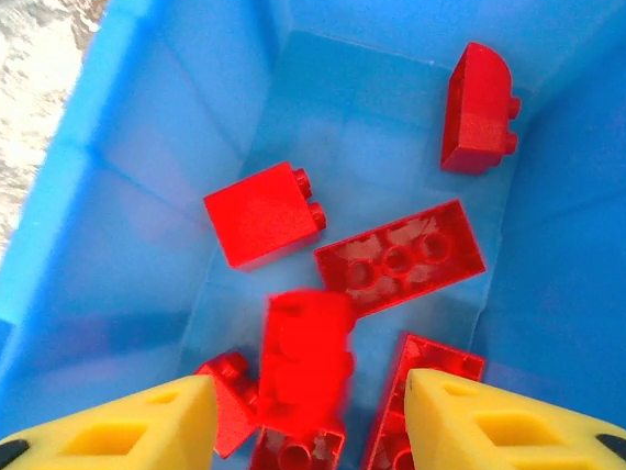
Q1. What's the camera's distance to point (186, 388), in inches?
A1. 3.2 inches

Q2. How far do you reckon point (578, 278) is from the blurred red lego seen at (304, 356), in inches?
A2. 3.5 inches

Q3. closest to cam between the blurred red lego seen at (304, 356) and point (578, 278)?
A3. point (578, 278)

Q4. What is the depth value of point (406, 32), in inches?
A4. 7.5 inches

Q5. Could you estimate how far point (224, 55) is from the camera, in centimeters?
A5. 15.2 centimeters

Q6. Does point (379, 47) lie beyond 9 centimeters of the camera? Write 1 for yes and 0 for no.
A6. 1

